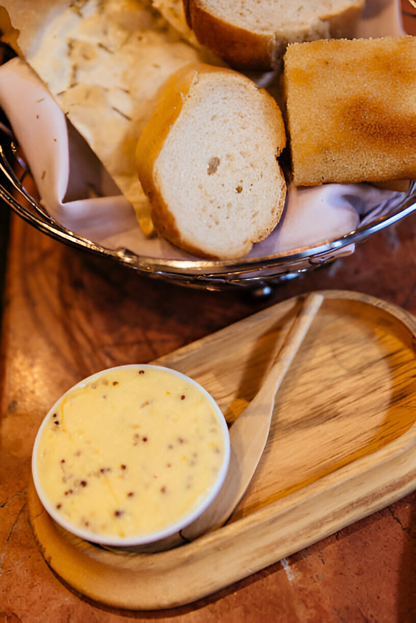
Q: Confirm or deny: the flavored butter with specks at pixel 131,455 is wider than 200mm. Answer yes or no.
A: no
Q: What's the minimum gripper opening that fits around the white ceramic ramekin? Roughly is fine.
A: Something like 69mm.
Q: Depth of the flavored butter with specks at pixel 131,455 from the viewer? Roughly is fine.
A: Maybe 226mm.
